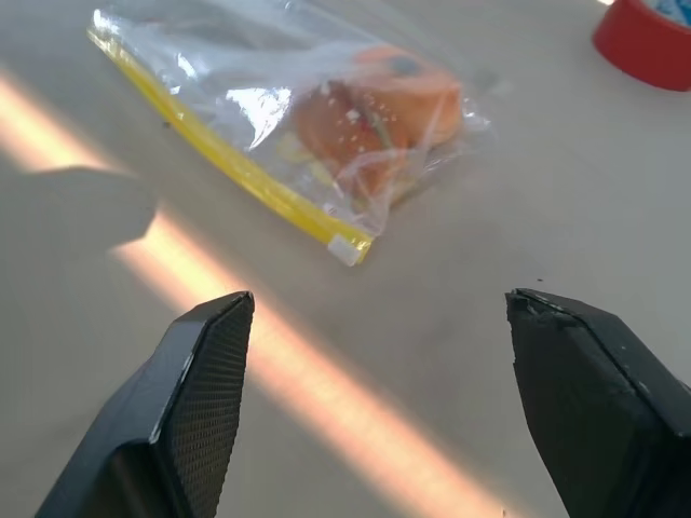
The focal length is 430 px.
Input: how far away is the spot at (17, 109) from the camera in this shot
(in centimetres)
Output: Roughly 22.3 cm.
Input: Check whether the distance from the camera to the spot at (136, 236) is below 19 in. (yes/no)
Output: Yes.
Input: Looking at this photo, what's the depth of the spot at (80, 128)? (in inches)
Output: Roughly 8.7 in.
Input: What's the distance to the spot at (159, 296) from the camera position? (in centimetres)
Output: Roughly 17.8 cm.
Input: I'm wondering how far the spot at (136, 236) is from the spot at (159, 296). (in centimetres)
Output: Roughly 3.4 cm.
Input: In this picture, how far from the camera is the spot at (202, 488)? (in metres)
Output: Roughly 0.066 m.
